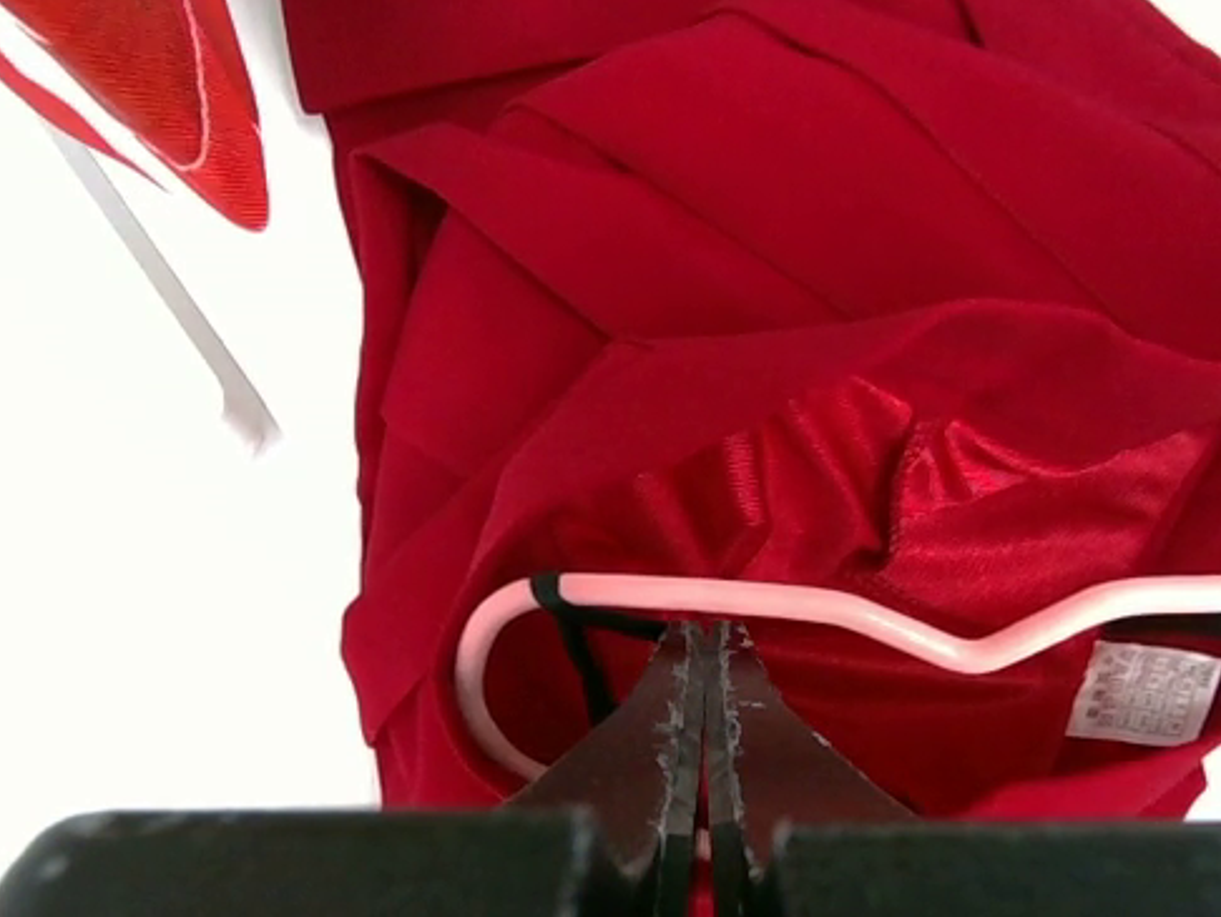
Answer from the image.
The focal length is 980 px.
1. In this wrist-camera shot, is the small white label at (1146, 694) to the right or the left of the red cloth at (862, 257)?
right
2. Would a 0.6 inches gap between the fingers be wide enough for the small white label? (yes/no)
No.
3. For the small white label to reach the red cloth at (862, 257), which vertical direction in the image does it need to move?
up
